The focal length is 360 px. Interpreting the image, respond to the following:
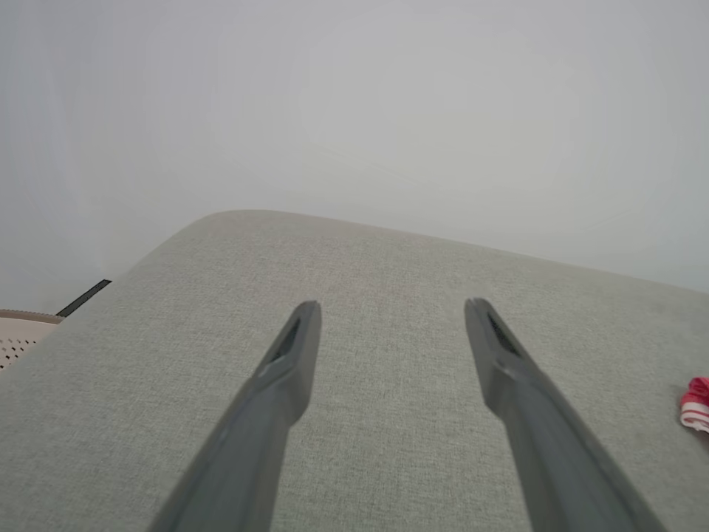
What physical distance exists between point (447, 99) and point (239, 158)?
13.43 inches

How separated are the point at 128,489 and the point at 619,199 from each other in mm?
694

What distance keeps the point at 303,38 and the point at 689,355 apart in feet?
1.909

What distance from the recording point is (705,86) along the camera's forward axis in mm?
443

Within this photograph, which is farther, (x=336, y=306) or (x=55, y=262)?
(x=55, y=262)

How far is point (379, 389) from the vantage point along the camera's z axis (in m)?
0.253

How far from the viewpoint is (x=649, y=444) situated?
22.5 centimetres

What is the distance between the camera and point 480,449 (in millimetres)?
221

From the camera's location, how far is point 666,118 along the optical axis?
0.475 meters

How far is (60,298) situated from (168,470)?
678 millimetres

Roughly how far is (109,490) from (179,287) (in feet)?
0.566

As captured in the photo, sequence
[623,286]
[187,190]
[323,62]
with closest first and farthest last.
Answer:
[623,286]
[323,62]
[187,190]

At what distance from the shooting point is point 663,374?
0.274 metres

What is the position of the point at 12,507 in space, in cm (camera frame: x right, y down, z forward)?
(-16.5, 11.7, 18.2)

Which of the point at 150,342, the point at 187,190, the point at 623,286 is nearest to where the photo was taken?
the point at 150,342

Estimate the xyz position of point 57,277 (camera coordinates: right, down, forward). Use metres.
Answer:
(-0.537, 0.020, 0.695)

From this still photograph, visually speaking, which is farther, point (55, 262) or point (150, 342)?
point (55, 262)

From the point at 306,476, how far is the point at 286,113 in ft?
1.646

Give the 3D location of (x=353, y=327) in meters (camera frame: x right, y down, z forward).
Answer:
(-0.001, 0.050, 0.302)

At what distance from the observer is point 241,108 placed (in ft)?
1.829

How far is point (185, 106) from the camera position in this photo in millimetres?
564

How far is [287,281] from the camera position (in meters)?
0.351

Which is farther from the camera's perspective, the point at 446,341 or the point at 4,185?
the point at 4,185
